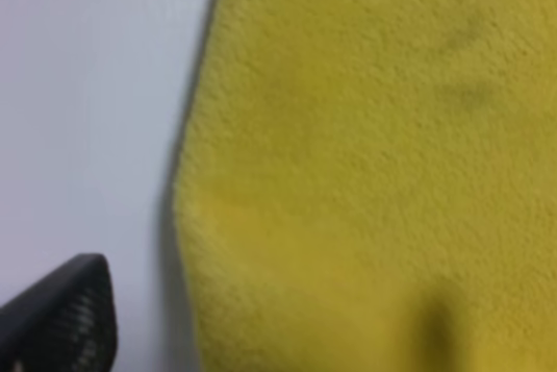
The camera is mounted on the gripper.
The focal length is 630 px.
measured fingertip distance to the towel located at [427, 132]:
1.9 inches
